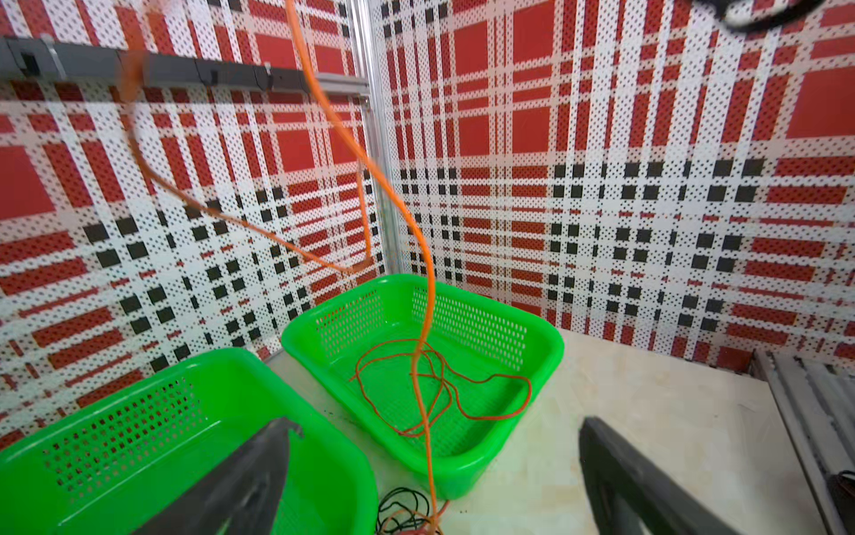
<question>left or right of the gripper, the green basket @ <491, 339>?</question>
<answer>right</answer>
<question>How far ahead of your fingertips is the green basket @ <491, 339>, counting only the way the gripper faces, in centimetres? Digits only.</question>
<answer>32.1</answer>
